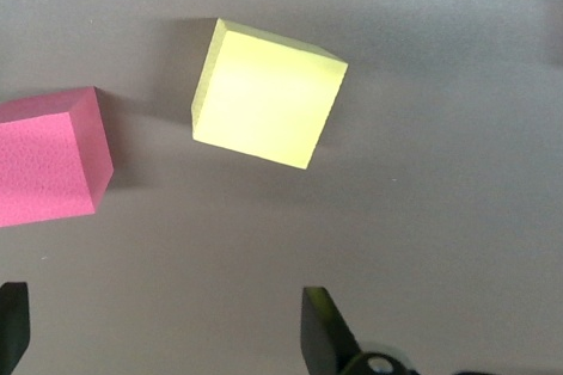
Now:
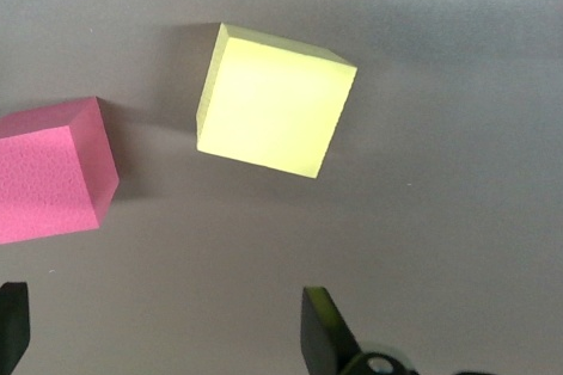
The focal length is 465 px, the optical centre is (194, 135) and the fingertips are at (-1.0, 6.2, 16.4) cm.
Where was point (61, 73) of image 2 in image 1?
[60, 62]
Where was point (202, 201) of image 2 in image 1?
[195, 191]
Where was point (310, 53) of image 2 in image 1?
[303, 48]
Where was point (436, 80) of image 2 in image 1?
[422, 80]
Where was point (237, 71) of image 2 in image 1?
[233, 64]
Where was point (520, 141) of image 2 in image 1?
[499, 141]
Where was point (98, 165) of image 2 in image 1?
[95, 152]
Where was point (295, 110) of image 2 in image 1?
[288, 103]
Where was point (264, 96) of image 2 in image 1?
[258, 89]
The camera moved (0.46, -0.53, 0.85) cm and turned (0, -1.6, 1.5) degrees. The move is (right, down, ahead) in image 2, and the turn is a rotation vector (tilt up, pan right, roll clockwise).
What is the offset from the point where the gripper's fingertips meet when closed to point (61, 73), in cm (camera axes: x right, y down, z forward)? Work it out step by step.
In image 1: (60, 62)
Lens distortion: small
With the camera's turn undone = (60, 62) rotated by (0, 1.6, -1.5) degrees = (72, 66)
Parallax in x = 72 - 61 = 11 px
Pixels from centre = 72 - 194 = -122 px
Depth = (focal length · move right - pixels from centre · move ahead) / parallax = (465 · 0.46 - (-122) · 0.85) / 11 = (213.9 - (-103.7)) / 11 = 317.6 / 11 = 28.9 cm
Right of the camera = (x - centre x) · depth / focal length = (61 - 194) · 28.9 / 465 = -8.3 cm
Down from the camera = (y - centre y) · depth / focal length = (73 - 135) · 28.9 / 465 = -3.9 cm
From the fingertips = (right, down, depth) - fingertips = (-8.3, -3.9, 28.9) - (-1.0, 6.2, 16.4) = (-7.3, -10.1, 12.5) cm
If I closed now, would that point be between the fingertips? no
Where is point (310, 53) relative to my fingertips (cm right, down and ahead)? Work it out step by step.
In image 1: (303, 48)
Lens distortion: small
With the camera's turn undone = (303, 48) rotated by (0, 1.6, -1.5) degrees = (314, 44)
Parallax in y = 44 - 53 = -9 px, too small to triangulate
Depth by eye ≈ 23.1 cm
Right of the camera = (x - centre x) · depth / focal length = (310 - 194) · 23.1 / 465 = 5.8 cm
Down from the camera = (y - centre y) · depth / focal length = (53 - 135) · 23.1 / 465 = -4.1 cm
From the fingertips = (right, down, depth) - fingertips = (5.8, -4.1, 23.1) - (-1.0, 6.2, 16.4) = (6.8, -10.3, 6.7) cm
If I closed now, would that point be between the fingertips? no
